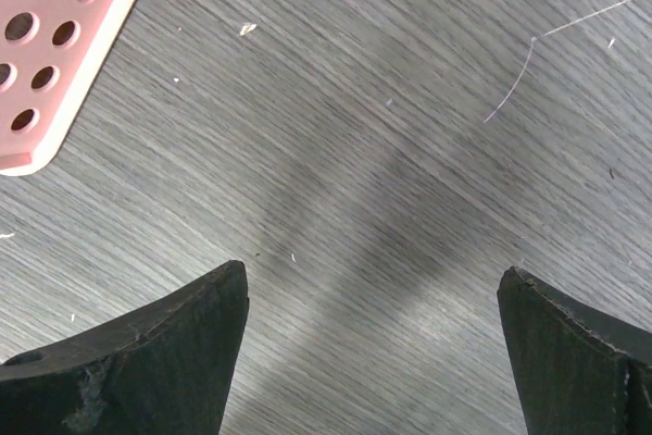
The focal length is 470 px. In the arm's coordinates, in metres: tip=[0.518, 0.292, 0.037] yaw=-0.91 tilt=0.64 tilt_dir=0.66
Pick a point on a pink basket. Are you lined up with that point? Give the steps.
Pink basket: at (26, 10)
Where the gripper would land, going straight down: (372, 261)
Gap right in the image ~ -0.082 m
Gap up in the image ~ 0.075 m
Image right, in the arm's axes = (cos(yaw), sin(yaw)) = (cos(-0.91), sin(-0.91)) = (0.614, -0.790)
Image up, in the arm's axes = (-sin(yaw), cos(yaw)) = (0.790, 0.614)
Move = gap right * image right + gap up * image up = -0.082 * (0.614, -0.790) + 0.075 * (0.790, 0.614) = (0.009, 0.111) m
Target = tip + move = (0.518, 0.292) + (0.009, 0.111) = (0.527, 0.403) m
Distance to move = sqrt(0.009**2 + 0.111**2) = 0.111 m
Lined up (within 0.02 m)? 0.111 >= 0.02, so no
